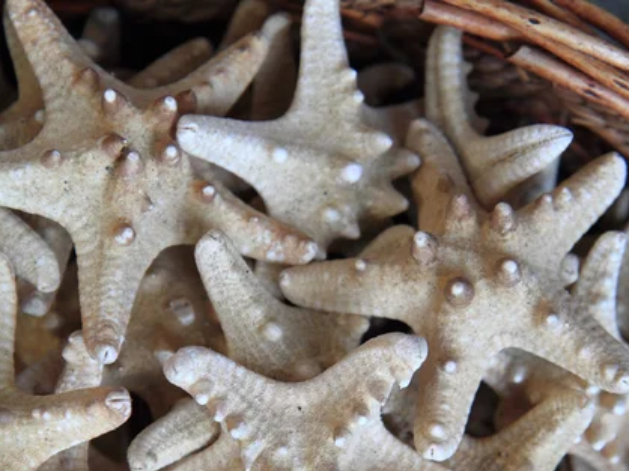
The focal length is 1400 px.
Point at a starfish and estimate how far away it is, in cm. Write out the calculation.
Pixel: (476, 286)
Opposite edges: (289, 298), (569, 280)
Apparent span = √((569 − 289)² + (298 − 280)²) = 281 px
True span ≈ 6.3 cm
Depth = focal length × true span ÷ apparent span = 1400 × 6.3 ÷ 281 = 31.4 cm
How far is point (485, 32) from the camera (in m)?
0.34
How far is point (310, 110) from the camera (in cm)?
33.0
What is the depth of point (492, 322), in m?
0.31
